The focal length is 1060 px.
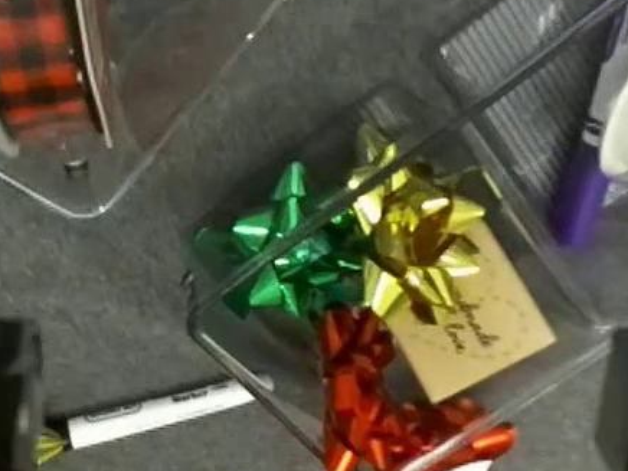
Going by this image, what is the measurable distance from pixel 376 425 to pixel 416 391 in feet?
0.10

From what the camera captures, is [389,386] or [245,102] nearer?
[245,102]

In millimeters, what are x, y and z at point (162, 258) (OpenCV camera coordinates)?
(-59, 9, 404)

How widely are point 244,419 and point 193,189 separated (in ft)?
0.40

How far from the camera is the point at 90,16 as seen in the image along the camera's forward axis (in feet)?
0.78

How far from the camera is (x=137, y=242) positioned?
1.300 feet

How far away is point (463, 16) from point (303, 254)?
10.0 centimetres

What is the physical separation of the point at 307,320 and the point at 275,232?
0.04 meters

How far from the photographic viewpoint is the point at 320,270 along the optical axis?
39.7 centimetres

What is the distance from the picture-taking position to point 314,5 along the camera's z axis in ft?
1.20

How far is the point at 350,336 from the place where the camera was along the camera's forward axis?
40.9cm

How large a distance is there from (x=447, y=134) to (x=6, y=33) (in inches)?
7.98

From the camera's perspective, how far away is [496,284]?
0.40 metres

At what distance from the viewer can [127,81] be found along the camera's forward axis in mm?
358

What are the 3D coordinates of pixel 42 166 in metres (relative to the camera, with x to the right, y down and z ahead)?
(-0.096, -0.025, 0.366)

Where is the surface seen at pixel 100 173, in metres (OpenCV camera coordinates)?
(-0.077, -0.023, 0.375)

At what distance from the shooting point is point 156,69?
360 mm

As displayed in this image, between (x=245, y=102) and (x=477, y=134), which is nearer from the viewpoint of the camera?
(x=245, y=102)

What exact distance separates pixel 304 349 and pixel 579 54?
148mm

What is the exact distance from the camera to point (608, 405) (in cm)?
17.0

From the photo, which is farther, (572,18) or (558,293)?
(558,293)
